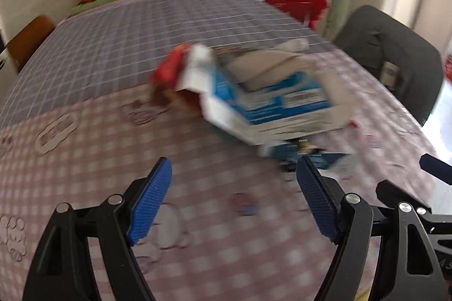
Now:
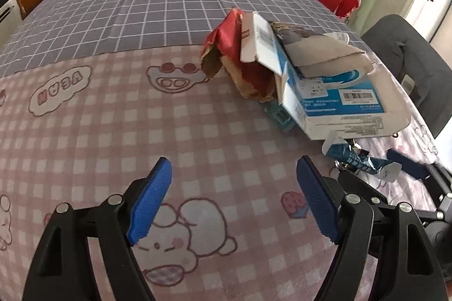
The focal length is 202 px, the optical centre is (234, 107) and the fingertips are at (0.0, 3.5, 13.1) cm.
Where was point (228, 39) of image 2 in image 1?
[168, 74]
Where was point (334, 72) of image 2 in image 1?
[276, 80]
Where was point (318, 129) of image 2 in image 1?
[261, 135]
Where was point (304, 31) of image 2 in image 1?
[239, 50]
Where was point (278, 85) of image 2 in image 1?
[205, 105]
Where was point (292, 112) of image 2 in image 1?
[226, 124]
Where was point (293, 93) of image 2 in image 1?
[227, 108]
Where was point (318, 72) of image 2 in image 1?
[261, 83]
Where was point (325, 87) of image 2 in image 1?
[271, 95]
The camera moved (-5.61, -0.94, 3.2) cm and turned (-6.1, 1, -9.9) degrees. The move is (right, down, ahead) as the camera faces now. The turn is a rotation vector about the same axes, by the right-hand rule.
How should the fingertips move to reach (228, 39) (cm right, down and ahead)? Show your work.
Same point in image 1: (168, 74)
Lens distortion: small
Without the rotation = (168, 74) rotated by (6.1, -1, 9.9) degrees = (171, 40)
Disparity in x = 171 − 228 = -57 px
Pixels from centre = 171 − 234 = -63 px
Depth = (focal length × move right − pixels from centre × move ahead) / disparity = (202 × (-5.61) − (-63) × 3.2) / (-57) = (-1133.22 − (-201.6)) / (-57) = -931.62 / (-57) = 16.3 cm
Right of the camera ≈ -0.5 cm
Down from the camera ≈ -5.8 cm
From the fingertips = (right, down, depth) − fingertips = (-0.5, -5.8, 16.3) − (0.0, 3.5, 13.1) = (-0.5, -9.3, 3.2) cm
Is that point where the fingertips would close? no
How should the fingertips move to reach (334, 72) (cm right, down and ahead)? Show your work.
Same point in image 1: (276, 80)
Lens distortion: too large to triangulate
Estimated depth ≈ 19.9 cm
Right of the camera ≈ 11.0 cm
Down from the camera ≈ -3.9 cm
From the fingertips = (right, down, depth) − fingertips = (11.0, -3.9, 19.9) − (0.0, 3.5, 13.1) = (11.0, -7.4, 6.8) cm
Is that point where the fingertips would close? no
